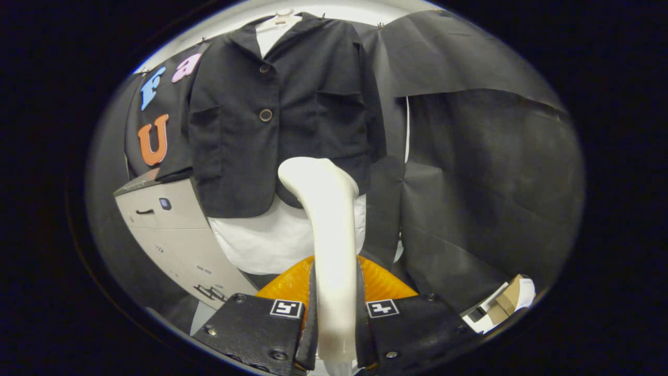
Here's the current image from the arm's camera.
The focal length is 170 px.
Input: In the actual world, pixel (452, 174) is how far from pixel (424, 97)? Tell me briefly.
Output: ~43.0 centimeters
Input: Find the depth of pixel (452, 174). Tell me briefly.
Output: It's about 61.0 centimeters away.
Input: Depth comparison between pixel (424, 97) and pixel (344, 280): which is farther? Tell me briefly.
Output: Looks like pixel (424, 97).
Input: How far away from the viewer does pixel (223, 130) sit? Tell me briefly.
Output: It's about 22.5 centimeters away.
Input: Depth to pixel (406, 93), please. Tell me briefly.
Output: Maybe 59.7 centimeters.
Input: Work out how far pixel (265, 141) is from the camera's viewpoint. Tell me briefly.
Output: Its depth is about 25.6 centimeters.
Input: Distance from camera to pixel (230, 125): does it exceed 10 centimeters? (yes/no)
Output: yes
